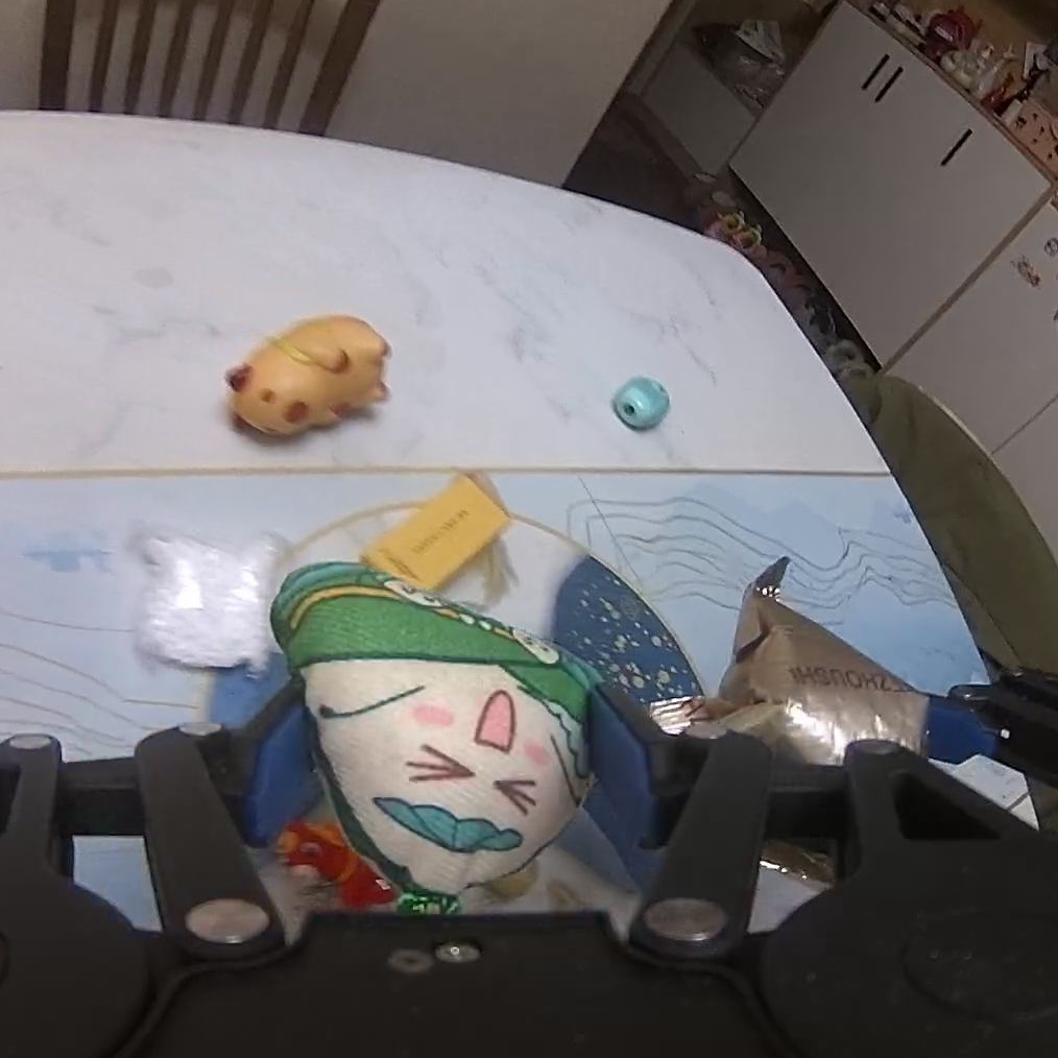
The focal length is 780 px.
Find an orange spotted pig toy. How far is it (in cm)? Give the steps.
Pixel: (309, 379)
Endpoints: (227, 400), (389, 351)
Size in pixels = √((389 − 227)² + (400 − 351)²) = 169 px
Actual size ≈ 7.7 cm
Distance = focal length × actual size ÷ size in pixels = 780 × 7.7 ÷ 169 = 35.5 cm
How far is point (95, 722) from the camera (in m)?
0.256
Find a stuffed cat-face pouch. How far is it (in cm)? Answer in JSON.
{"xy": [450, 723], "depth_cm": 12.9}
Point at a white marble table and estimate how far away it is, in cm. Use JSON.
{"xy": [57, 243], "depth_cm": 37.0}
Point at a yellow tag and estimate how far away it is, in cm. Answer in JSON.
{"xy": [438, 528], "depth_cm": 32.7}
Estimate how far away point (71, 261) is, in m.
0.368
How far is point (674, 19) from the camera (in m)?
2.506
